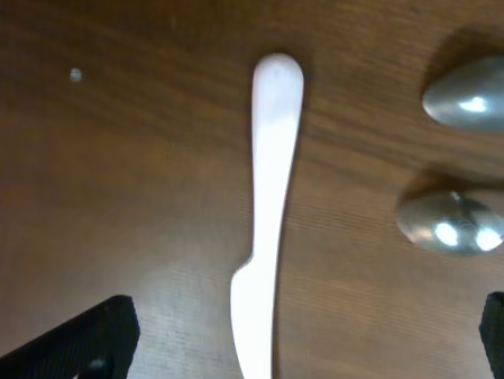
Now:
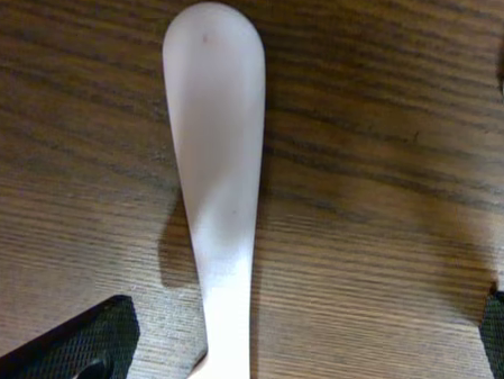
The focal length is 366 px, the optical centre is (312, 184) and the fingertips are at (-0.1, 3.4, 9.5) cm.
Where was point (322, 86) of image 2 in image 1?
[331, 99]
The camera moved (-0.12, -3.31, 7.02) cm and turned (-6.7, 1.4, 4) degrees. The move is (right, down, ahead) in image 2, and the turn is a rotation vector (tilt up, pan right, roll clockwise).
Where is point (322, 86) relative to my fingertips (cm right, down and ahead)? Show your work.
In image 1: (331, 99)
Lens distortion: small
Without the rotation = (331, 99) rotated by (6.7, -1.4, -4) degrees = (315, 52)
Disparity in y = 52 - 86 = -34 px
Pixels from centre = 52 - 184 = -132 px
Depth = (focal length · move down - pixels from centre · move ahead) / disparity = (366 · (-3.31) - (-132) · 7.02) / (-34) = (-1211.46 - (-926.64)) / (-34) = -284.82 / (-34) = 8.4 cm
Right of the camera = (x - centre x) · depth / focal length = (322 - 312) · 8.4 / 366 = 0.2 cm
Down from the camera = (y - centre y) · depth / focal length = (86 - 184) · 8.4 / 366 = -2.2 cm
From the fingertips = (right, down, depth) - fingertips = (0.2, -2.2, 8.4) - (-0.1, 3.4, 9.5) = (0.3, -5.6, -1.1) cm
Would the fingertips close on that exact spot? no
